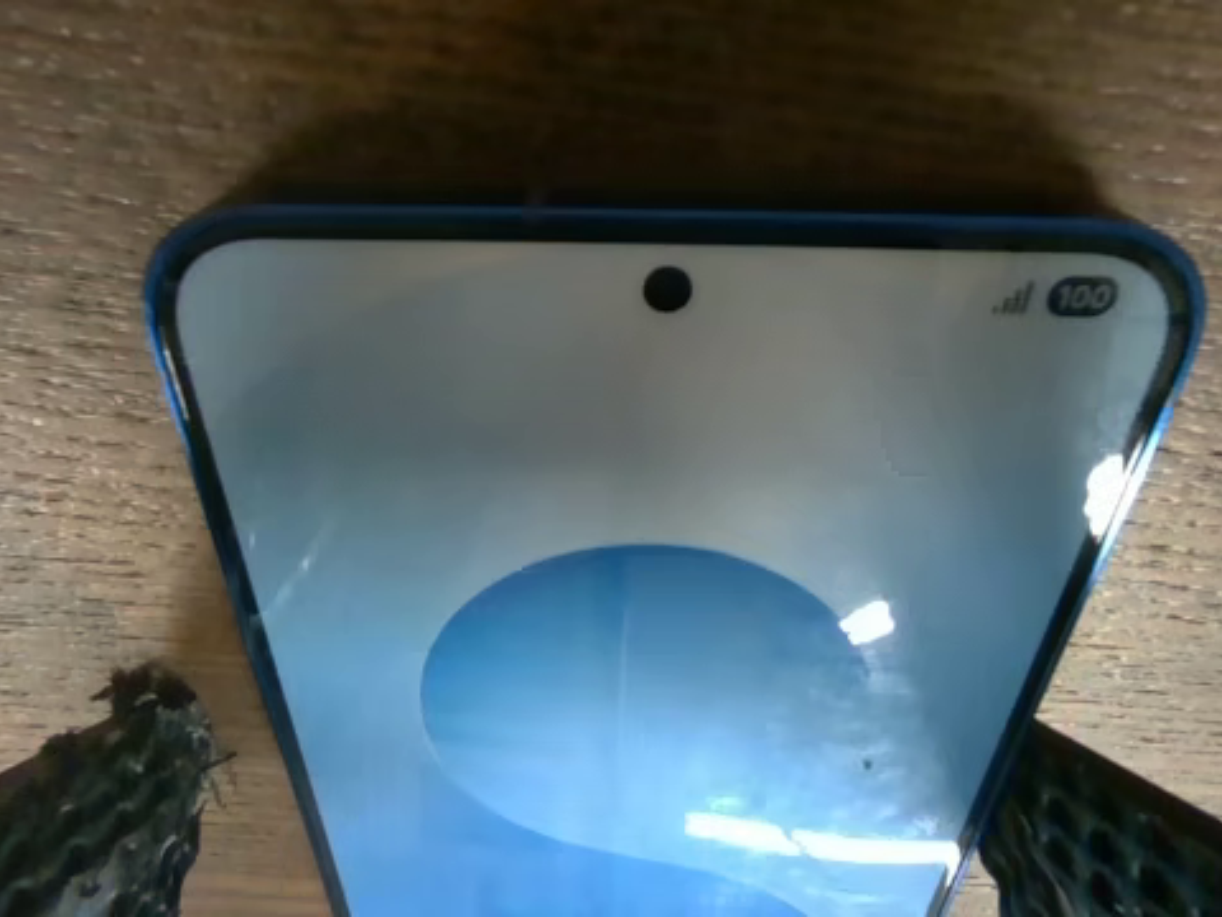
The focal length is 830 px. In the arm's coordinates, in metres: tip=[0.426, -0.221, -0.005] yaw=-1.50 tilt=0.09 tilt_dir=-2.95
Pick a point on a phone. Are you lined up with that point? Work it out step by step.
Phone: at (668, 480)
Spot straight below the gripper: (596, 752)
Error right in the image ≈ 0.005 m
Error up in the image ≈ 0.042 m
Image right, in the arm's axes = (cos(yaw), sin(yaw)) = (cos(-1.50), sin(-1.50)) = (0.071, -0.997)
Image up, in the arm's axes = (-sin(yaw), cos(yaw)) = (0.997, 0.071)
Move = error right × image right + error up × image up = 0.005 × (0.071, -0.997) + 0.042 × (0.997, 0.071) = (0.042, -0.002) m
New position = tip + move = (0.426, -0.221) + (0.042, -0.002) = (0.468, -0.223) m
Length of the move = √(0.042² + (-0.002)²) = 0.042 m
Lined up (within 0.02 m)? 0.042 ≥ 0.02, so no
